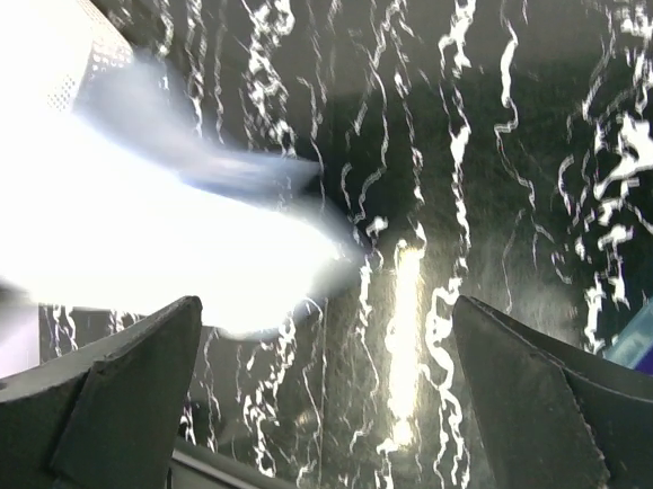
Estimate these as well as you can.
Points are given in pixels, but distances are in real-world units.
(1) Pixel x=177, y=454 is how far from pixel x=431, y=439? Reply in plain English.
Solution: About 363 millimetres.
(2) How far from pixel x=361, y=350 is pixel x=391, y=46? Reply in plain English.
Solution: Somewhere around 285 millimetres.
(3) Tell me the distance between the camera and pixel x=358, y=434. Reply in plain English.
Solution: 432 millimetres from the camera.
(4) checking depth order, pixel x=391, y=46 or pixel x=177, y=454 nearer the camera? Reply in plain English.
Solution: Pixel x=391, y=46 is closer.
